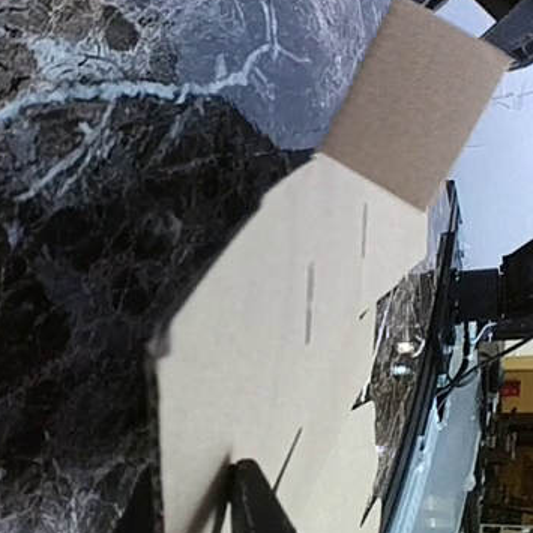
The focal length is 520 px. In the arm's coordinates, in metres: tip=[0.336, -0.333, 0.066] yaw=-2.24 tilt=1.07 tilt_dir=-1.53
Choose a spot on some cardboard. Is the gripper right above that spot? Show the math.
Cardboard: pixel (383, 161)
Where the gripper would land: (47, 438)
Offset right in the picture: about 0.066 m
Offset up in the picture: about 0.076 m
Picture right, in the arm's axes = (cos(yaw), sin(yaw)) = (cos(-2.24), sin(-2.24)) = (-0.620, -0.784)
Picture up, in the arm's axes = (-sin(yaw), cos(yaw)) = (0.784, -0.620)
Move = offset right * picture right + offset up * picture up = 0.066 * (-0.620, -0.784) + 0.076 * (0.784, -0.620) = (0.019, -0.099) m
New position = tip + move = (0.336, -0.333) + (0.019, -0.099) = (0.355, -0.432) m
Distance to move = sqrt(0.019^2 + (-0.099)^2) = 0.101 m
Lined up (within 0.02 m)? 0.101 >= 0.02, so no
